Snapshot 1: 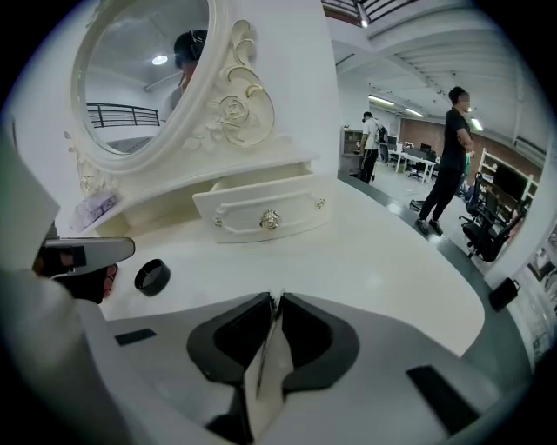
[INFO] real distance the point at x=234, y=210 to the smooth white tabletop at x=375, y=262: 17 centimetres
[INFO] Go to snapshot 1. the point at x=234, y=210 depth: 14 centimetres
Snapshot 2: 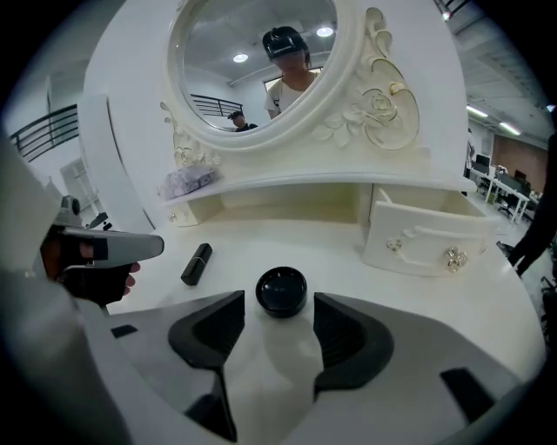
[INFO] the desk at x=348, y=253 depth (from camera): 15 centimetres
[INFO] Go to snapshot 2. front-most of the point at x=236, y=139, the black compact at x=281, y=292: The black compact at x=281, y=292
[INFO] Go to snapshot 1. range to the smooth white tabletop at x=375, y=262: 12 centimetres
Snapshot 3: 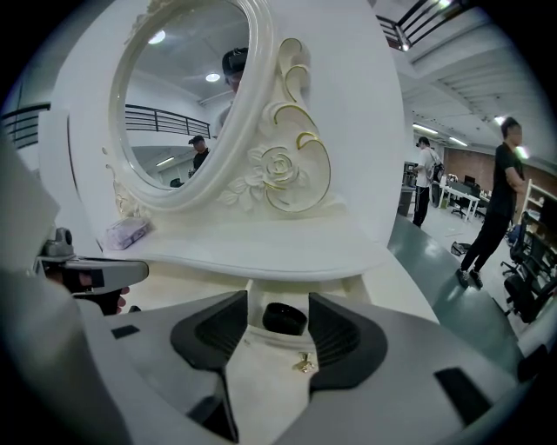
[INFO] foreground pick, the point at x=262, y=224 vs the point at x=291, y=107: The point at x=291, y=107
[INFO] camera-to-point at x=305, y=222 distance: 23 centimetres
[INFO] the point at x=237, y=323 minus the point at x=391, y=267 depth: -13 centimetres
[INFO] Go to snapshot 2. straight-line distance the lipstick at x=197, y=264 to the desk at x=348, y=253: 21 centimetres
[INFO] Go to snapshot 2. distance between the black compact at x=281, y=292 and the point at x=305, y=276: 4 centimetres
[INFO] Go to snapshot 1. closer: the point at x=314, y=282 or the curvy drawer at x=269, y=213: The point at x=314, y=282
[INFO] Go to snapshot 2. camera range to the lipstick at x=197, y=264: 17 centimetres
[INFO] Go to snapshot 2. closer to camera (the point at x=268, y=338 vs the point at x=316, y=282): The point at x=268, y=338
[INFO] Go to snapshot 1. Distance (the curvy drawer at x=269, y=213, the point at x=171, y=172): 29 centimetres
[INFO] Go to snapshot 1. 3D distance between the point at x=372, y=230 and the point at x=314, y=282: 11 centimetres
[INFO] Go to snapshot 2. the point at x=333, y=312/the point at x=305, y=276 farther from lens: The point at x=305, y=276
